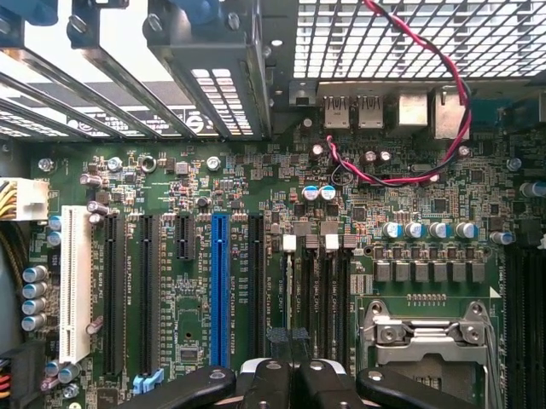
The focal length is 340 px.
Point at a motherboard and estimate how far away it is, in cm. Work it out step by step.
Pixel: (220, 244)
Edges: (47, 268), (505, 264)
Size in the image = √((505 − 47)² + (268 − 264)²) = 458 px
True size ≈ 26.3 cm
Depth = focal length × true size / size in the image = 340 × 26.3 / 458 = 19.5 cm
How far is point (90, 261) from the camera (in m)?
0.195
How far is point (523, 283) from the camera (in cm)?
18.7
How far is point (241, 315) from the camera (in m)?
0.193
